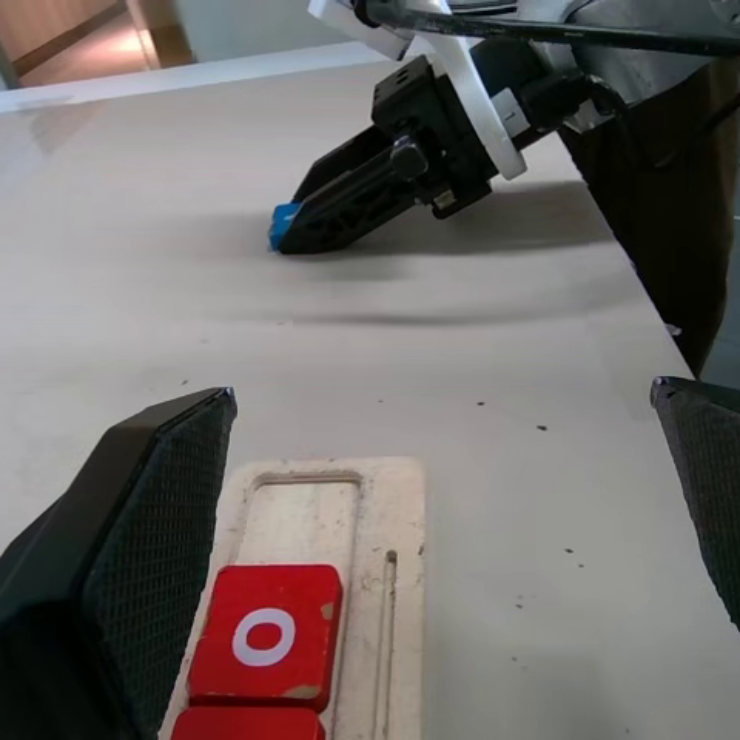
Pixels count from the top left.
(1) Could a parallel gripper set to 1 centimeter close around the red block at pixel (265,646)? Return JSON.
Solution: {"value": false}
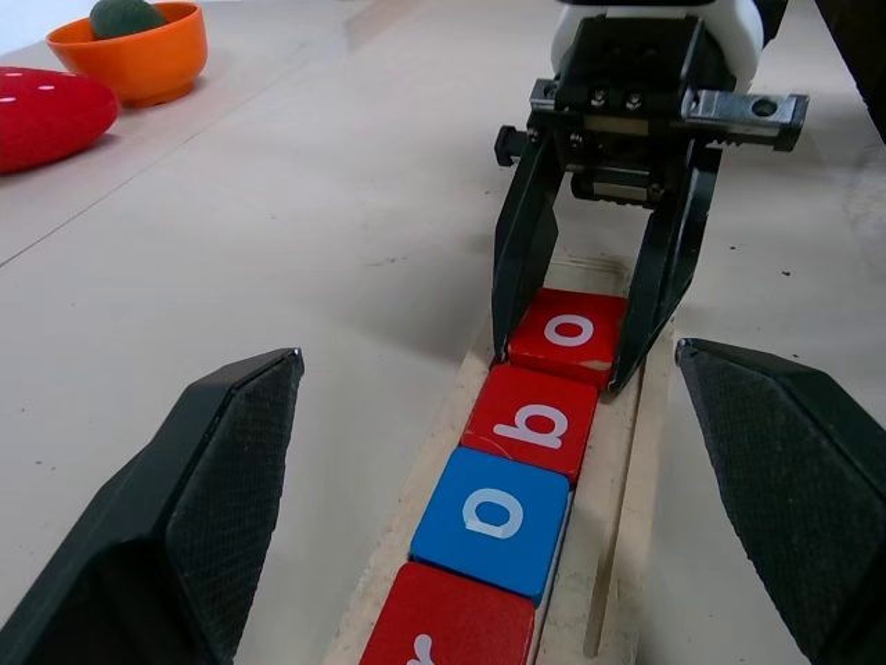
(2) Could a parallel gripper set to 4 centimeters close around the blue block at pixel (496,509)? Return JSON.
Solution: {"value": true}
